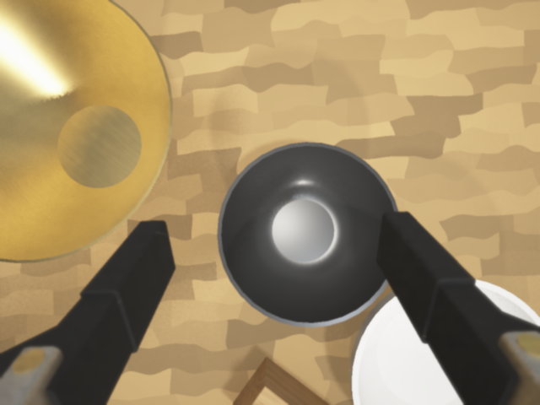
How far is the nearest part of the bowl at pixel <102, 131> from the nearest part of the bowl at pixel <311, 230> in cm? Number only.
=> 4.7
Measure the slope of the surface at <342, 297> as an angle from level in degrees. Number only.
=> 61
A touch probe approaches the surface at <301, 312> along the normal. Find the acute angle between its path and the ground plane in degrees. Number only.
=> 23
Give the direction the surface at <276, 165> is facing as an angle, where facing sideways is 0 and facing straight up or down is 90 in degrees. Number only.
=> 29
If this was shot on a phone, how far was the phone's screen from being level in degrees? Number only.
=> 3
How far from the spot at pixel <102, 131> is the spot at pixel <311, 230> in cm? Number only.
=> 20.5
